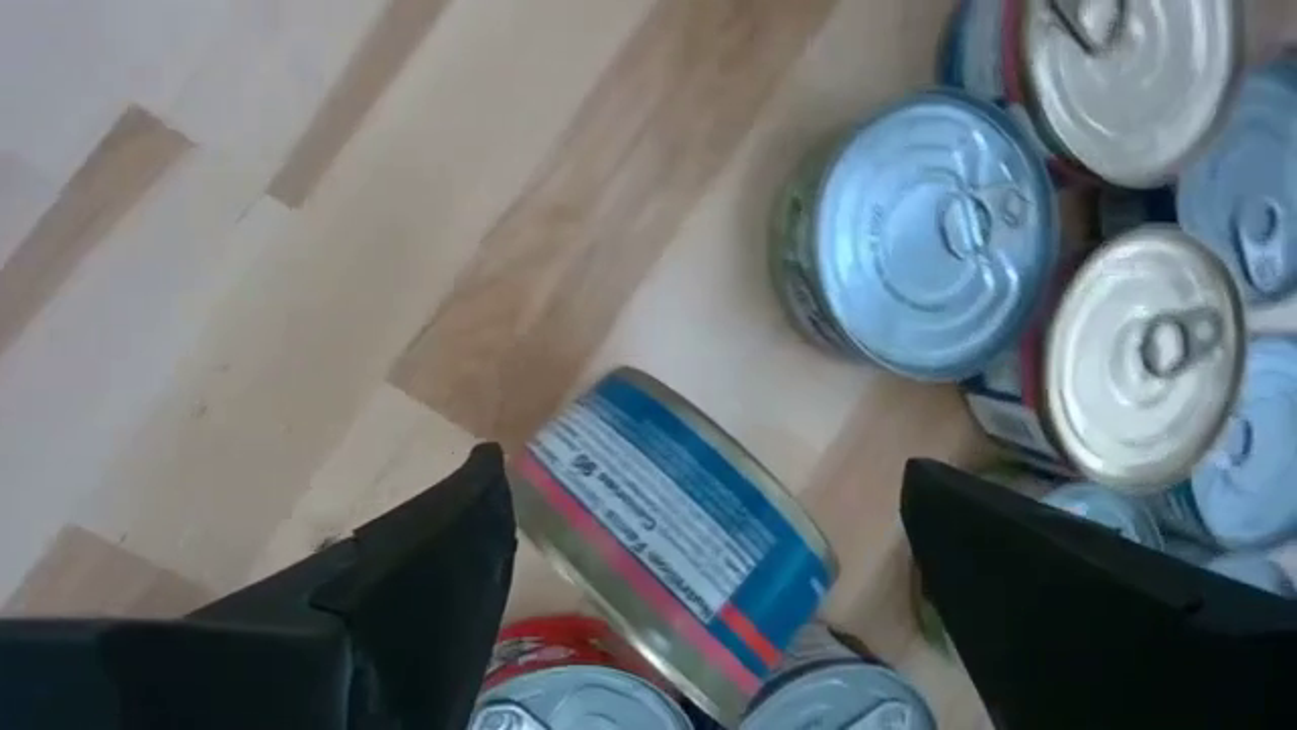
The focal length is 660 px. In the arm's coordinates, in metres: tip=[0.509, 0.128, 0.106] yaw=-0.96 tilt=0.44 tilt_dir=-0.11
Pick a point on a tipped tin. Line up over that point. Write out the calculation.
Tipped tin: at (679, 530)
Where the gripper would land: (669, 454)
Offset right in the picture ≈ 0.001 m
Offset up in the picture ≈ -0.014 m
Picture right, in the arm's axes = (cos(yaw), sin(yaw)) = (cos(-0.96), sin(-0.96)) = (0.574, -0.819)
Picture up, in the arm's axes = (-sin(yaw), cos(yaw)) = (0.819, 0.574)
Move = offset right * picture right + offset up * picture up = 0.001 * (0.574, -0.819) + (-0.014) * (0.819, 0.574) = (-0.011, -0.009) m
Goal = tip + move = (0.509, 0.128) + (-0.011, -0.009) = (0.498, 0.119) m
Length of the move = sqrt((-0.011)^2 + (-0.009)^2) = 0.014 m
Lined up before moving (within 0.02 m)? 0.014 < 0.02, so yes
